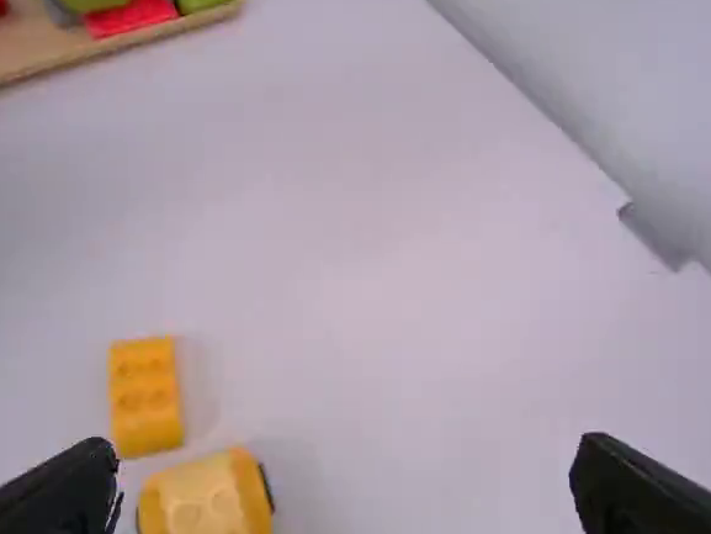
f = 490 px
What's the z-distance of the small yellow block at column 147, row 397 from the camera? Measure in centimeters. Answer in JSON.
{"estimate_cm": 24}
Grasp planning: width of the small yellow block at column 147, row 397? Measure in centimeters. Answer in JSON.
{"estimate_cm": 3}
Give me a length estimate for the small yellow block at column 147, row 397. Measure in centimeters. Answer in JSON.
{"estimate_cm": 6}
